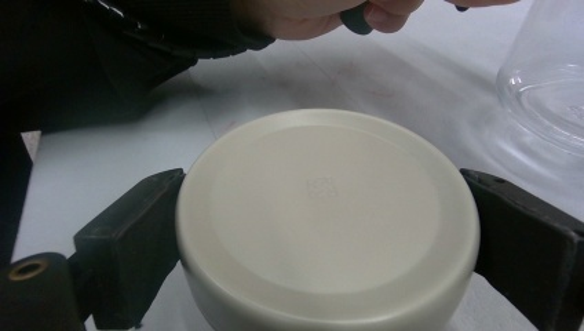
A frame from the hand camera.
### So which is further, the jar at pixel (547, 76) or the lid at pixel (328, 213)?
It would be the jar.

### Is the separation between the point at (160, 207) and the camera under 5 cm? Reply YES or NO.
NO

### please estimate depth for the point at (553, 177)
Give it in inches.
Maybe 6 in.

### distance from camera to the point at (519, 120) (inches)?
The camera is 7 in from the point at (519, 120).

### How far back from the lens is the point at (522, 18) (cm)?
About 26 cm from the camera.

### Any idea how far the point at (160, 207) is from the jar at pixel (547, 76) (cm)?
Around 25 cm.

